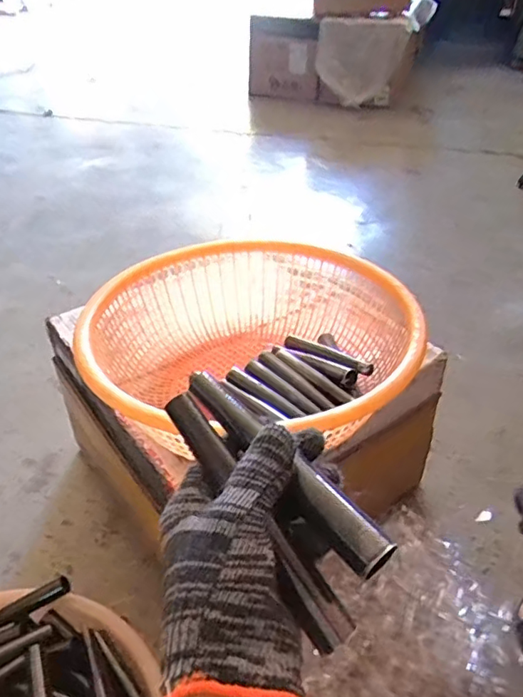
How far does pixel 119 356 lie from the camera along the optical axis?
28.75 inches

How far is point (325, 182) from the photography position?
215.4 centimetres

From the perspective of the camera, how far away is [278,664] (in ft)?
0.757

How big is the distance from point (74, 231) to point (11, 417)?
32.88 inches

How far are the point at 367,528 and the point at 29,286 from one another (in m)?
1.370

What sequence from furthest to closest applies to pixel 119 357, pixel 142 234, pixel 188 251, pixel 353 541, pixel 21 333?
pixel 142 234 → pixel 21 333 → pixel 188 251 → pixel 119 357 → pixel 353 541

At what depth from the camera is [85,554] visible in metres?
0.869

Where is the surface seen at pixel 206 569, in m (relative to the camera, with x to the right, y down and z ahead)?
(-0.024, 0.095, 0.236)

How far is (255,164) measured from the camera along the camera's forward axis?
2.211 metres

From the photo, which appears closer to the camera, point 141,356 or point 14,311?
point 141,356

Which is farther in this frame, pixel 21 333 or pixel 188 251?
pixel 21 333

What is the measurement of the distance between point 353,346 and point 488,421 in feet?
1.542

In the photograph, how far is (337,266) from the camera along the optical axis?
79.7cm

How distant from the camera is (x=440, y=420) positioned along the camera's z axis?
3.478ft

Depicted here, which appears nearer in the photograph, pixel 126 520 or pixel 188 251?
pixel 188 251

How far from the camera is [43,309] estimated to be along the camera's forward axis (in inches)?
52.85

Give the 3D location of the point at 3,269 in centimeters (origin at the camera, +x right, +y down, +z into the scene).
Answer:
(-74.5, -22.9, 157.5)

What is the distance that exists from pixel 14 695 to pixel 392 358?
572mm

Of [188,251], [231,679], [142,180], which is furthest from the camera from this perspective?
[142,180]

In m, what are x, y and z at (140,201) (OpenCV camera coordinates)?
(-0.431, -0.523, 1.939)

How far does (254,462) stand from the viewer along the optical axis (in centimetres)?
27.0

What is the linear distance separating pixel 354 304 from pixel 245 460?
579 millimetres

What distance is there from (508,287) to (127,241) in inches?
44.98
